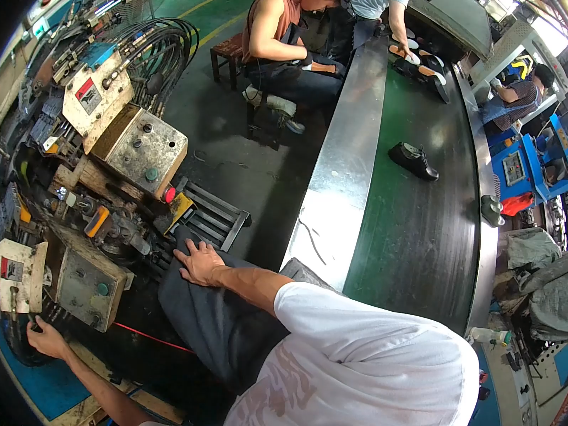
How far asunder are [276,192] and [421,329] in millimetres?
1343

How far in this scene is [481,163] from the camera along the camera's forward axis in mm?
1034

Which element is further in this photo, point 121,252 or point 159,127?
point 121,252

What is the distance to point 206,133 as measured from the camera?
1608mm

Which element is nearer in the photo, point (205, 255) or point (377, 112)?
point (205, 255)

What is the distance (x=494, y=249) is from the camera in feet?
2.77

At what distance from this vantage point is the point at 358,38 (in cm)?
102.3

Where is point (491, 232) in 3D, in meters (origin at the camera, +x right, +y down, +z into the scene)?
(1.250, 0.132, 0.875)

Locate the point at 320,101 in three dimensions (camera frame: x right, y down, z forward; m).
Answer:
(0.200, -0.647, 1.143)

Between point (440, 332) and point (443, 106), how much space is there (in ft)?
5.34

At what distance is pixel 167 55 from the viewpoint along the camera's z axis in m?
0.58

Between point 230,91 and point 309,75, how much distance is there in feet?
3.40

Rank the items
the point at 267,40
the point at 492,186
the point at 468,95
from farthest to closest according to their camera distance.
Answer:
the point at 468,95, the point at 492,186, the point at 267,40

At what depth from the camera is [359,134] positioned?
851 millimetres

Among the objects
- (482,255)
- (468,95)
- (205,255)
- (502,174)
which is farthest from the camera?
(502,174)

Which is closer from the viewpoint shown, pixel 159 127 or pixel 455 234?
pixel 159 127

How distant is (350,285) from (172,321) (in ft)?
2.01

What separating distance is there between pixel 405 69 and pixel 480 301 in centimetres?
153.4

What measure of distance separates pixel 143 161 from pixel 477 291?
5.210ft

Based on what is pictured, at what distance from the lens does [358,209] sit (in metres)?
0.76

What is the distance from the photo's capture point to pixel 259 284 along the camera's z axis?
14.27 inches

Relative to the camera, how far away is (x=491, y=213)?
0.87m

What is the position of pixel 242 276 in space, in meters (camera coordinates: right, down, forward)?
(-0.081, 0.123, 0.409)
